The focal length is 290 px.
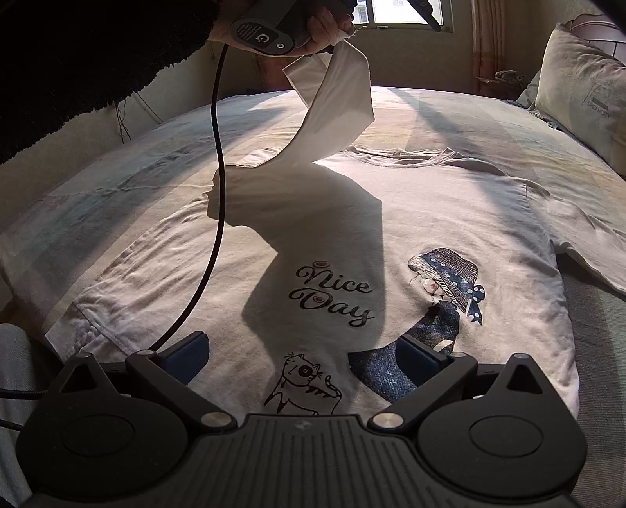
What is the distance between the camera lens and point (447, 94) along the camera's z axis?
105.1 centimetres

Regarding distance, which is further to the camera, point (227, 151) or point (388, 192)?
point (227, 151)

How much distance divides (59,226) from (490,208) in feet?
2.54

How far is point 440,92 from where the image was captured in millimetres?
1152

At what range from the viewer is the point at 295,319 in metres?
0.21

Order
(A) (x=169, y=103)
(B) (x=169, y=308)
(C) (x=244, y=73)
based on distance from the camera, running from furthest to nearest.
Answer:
(C) (x=244, y=73) > (A) (x=169, y=103) > (B) (x=169, y=308)

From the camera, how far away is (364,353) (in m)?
0.18

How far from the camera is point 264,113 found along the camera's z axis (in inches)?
33.70

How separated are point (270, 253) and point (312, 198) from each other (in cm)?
11.0

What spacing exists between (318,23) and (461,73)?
2420 millimetres

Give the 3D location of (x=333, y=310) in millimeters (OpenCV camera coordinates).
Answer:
(23, 31, 214)

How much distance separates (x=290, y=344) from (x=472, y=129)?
24.84 inches

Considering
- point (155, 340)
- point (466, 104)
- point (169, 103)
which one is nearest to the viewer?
point (155, 340)

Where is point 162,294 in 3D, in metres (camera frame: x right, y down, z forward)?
(-0.133, 0.025, 0.255)

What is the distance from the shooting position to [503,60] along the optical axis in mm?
1386

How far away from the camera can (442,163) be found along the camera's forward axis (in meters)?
0.39

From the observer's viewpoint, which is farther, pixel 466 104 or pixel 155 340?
pixel 466 104

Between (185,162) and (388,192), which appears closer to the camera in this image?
(388,192)

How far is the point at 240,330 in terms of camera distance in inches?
8.28

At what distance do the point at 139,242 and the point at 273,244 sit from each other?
180 millimetres

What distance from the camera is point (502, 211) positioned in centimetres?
27.5

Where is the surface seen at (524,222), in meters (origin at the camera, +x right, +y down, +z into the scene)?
(0.247, -0.052, 0.253)

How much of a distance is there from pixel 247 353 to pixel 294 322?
4.1cm
